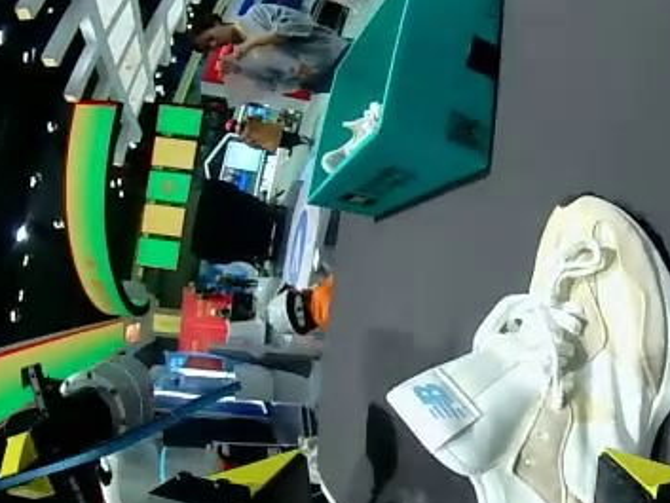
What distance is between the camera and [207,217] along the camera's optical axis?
6.259 m

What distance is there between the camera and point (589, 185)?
0.283 m

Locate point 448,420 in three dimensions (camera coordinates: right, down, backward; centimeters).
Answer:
(5.1, 7.9, -17.0)

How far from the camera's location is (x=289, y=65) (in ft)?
6.495

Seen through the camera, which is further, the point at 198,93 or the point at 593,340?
the point at 198,93

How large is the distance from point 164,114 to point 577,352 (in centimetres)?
841.7

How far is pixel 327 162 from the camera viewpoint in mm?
675

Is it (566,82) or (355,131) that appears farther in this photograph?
(355,131)

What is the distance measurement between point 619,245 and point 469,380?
126 mm

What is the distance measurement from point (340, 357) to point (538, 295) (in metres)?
0.690

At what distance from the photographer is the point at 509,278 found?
365 mm

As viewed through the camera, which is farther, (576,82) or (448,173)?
(448,173)

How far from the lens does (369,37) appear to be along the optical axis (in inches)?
25.40

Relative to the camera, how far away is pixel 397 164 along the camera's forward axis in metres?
0.481

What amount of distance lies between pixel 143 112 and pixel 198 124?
131.6 cm

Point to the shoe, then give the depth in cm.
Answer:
(585, 372), 18.0 cm

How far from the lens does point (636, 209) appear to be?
232mm

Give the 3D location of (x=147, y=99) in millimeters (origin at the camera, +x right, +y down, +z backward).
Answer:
(-4076, -3191, -7348)
